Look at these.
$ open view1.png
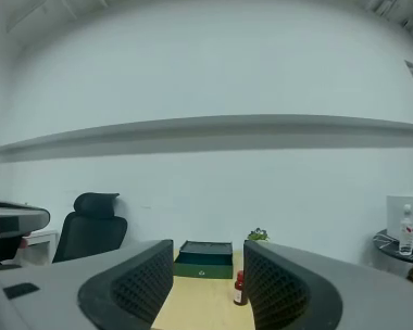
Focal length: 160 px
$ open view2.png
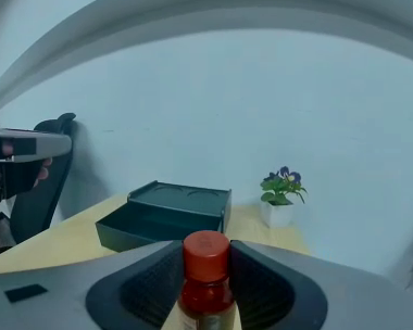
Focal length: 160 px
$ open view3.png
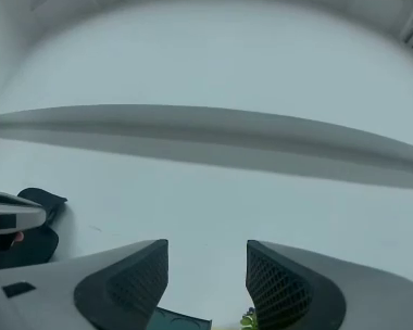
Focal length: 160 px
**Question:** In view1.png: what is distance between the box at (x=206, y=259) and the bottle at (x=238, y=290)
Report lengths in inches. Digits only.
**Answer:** 12.0

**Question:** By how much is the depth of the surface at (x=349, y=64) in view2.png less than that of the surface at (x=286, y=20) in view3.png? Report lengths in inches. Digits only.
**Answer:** 18.0

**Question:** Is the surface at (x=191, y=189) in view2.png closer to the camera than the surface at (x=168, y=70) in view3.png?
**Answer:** Yes.

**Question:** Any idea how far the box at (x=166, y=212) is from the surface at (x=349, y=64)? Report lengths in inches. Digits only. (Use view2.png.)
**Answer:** 29.0

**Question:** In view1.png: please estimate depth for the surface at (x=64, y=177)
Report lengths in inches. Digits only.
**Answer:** 43.0

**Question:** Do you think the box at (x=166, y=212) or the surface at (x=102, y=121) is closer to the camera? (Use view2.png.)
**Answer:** box at (x=166, y=212)

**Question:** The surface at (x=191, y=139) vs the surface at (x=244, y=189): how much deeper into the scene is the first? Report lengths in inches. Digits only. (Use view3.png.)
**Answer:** 3.9

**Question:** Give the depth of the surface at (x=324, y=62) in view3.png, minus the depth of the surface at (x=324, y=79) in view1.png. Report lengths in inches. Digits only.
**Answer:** -8.9

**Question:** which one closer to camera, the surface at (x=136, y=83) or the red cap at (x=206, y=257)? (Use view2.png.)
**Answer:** red cap at (x=206, y=257)

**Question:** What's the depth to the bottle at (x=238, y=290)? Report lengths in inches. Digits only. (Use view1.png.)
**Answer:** 16.8

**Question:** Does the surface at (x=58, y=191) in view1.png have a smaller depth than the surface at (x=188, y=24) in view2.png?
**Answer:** No.

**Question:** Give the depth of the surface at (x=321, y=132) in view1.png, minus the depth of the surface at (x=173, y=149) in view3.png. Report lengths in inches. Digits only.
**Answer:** 10.6

